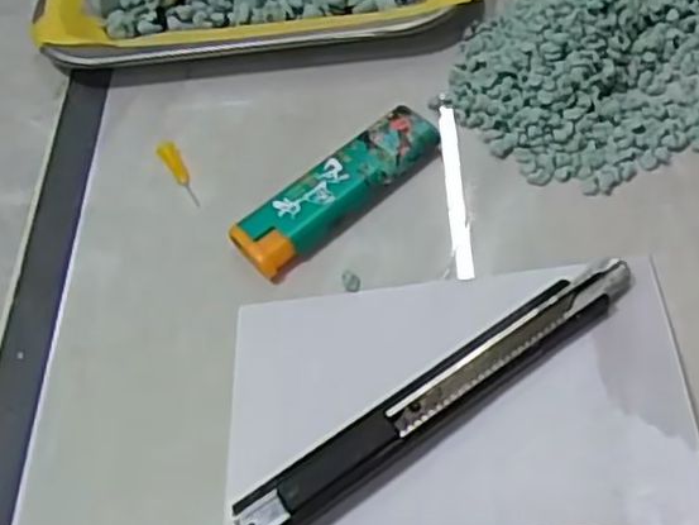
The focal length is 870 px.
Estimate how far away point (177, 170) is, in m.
0.32
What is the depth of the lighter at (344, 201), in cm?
30.6
